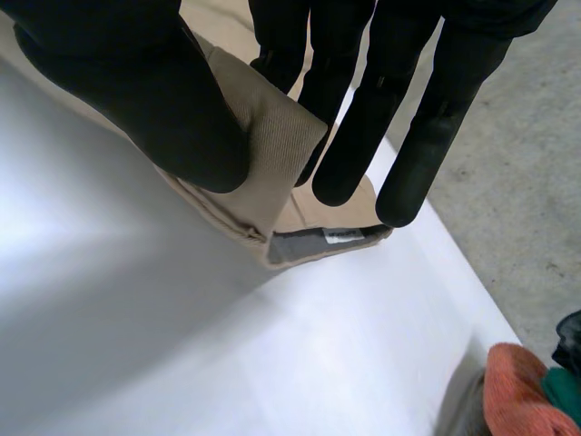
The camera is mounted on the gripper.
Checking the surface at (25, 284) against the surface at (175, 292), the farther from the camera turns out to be the surface at (175, 292).
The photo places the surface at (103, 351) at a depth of 6.9in.
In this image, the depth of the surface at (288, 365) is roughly 9.5in.
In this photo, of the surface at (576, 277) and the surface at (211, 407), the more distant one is the surface at (576, 277).
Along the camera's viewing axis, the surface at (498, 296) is 24.4in out.
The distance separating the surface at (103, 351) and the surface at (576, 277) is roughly 25.9in.
